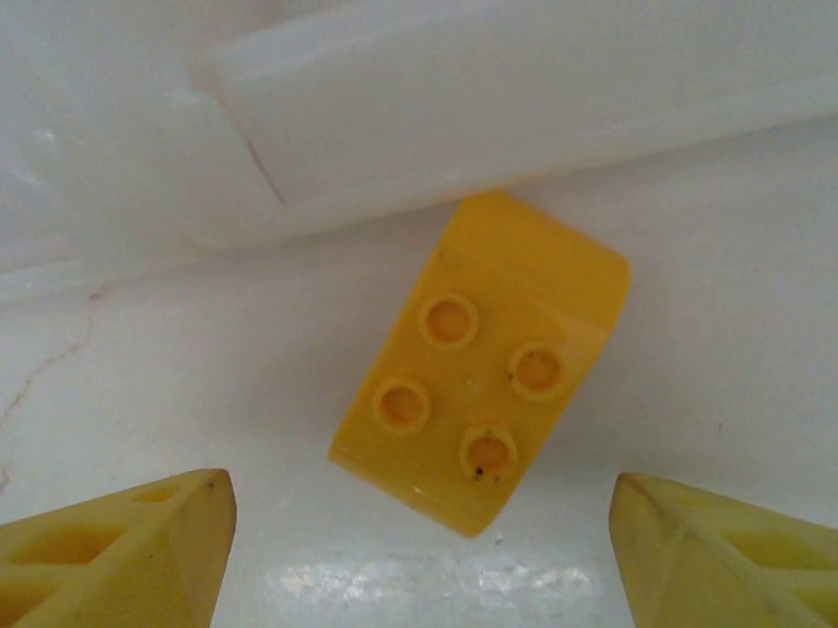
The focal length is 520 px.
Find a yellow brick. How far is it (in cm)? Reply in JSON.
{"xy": [478, 360], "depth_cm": 8.4}
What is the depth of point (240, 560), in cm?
11.6
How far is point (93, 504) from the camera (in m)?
0.077
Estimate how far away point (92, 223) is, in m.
0.067
